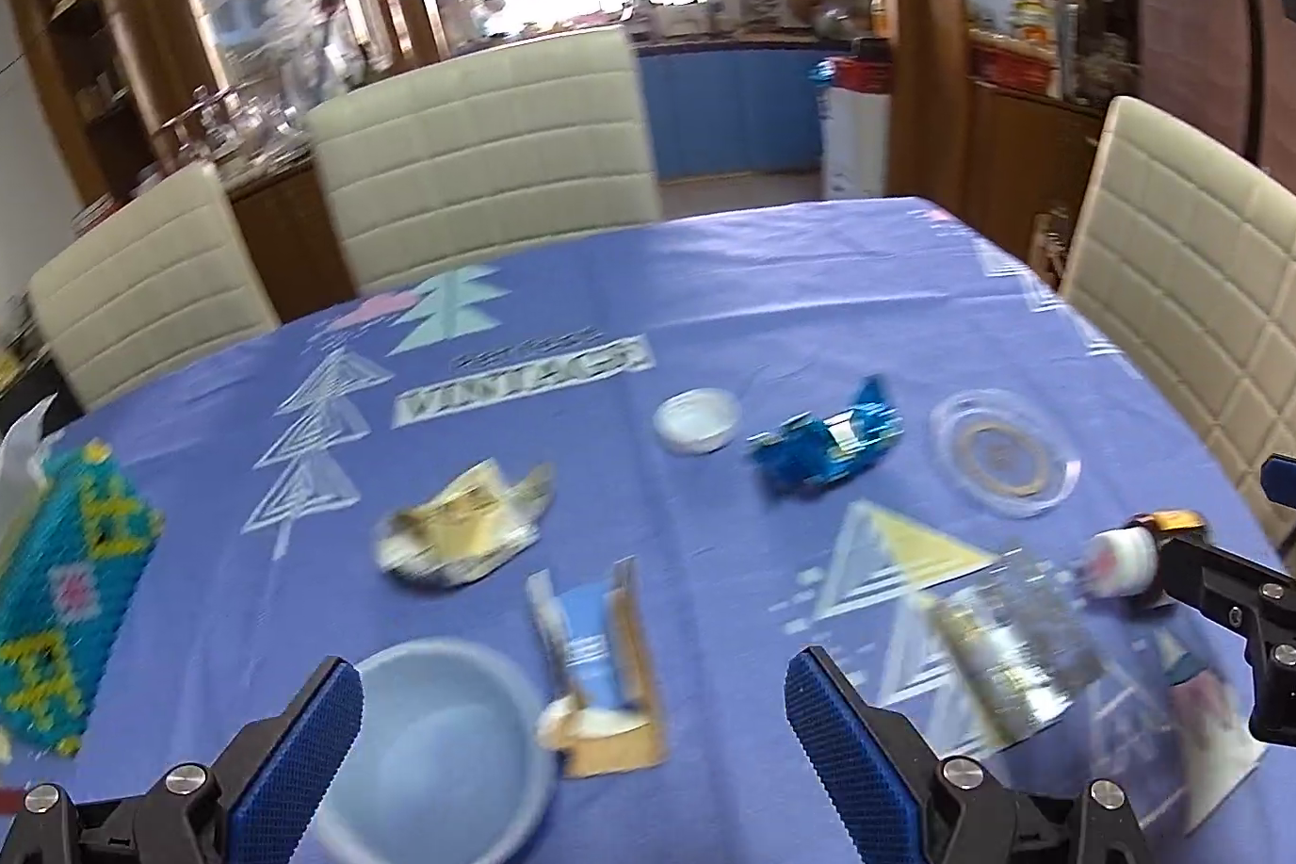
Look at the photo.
Of the two, the white lid at (x=697, y=419) and the shiny blue wrapper at (x=829, y=441), the farther is the white lid.
When the torn gold-and-blue wrapper at (x=607, y=678) and the crumpled gold wrapper at (x=466, y=530) are compared by camera distance, the farther is the crumpled gold wrapper.
The physical width of the white lid at (x=697, y=419) comes out to 1.8 in.
The crumpled gold wrapper at (x=466, y=530) and the shiny blue wrapper at (x=829, y=441) are 6.9 in apart.
distance from the white lid at (x=697, y=419) to the blue cup at (x=438, y=777) is roughly 8.5 in
